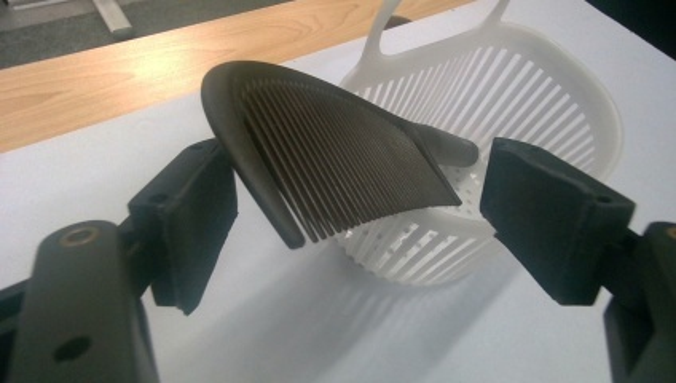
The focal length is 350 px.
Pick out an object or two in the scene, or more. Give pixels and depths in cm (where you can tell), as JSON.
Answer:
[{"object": "comb", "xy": [343, 168]}, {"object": "basket", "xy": [550, 102], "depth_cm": 18.7}]

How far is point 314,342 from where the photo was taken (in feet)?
0.570

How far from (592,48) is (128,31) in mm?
1250

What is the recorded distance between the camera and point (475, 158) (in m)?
0.226

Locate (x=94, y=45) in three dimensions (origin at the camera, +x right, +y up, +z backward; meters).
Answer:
(-0.756, 0.454, -1.066)

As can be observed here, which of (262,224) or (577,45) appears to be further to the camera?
(577,45)

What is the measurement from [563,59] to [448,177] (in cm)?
9.3

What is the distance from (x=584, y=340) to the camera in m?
0.199

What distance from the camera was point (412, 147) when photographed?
13.1 centimetres

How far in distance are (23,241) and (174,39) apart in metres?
0.199

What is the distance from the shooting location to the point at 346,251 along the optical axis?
0.193m

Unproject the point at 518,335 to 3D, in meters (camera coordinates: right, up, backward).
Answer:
(0.102, -0.081, -0.194)

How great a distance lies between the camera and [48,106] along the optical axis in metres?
0.242

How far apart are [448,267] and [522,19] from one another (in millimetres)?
348

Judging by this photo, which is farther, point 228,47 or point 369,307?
point 228,47

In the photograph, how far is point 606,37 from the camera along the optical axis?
0.391 metres

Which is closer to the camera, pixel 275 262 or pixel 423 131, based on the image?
pixel 423 131

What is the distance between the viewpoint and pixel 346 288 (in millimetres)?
191
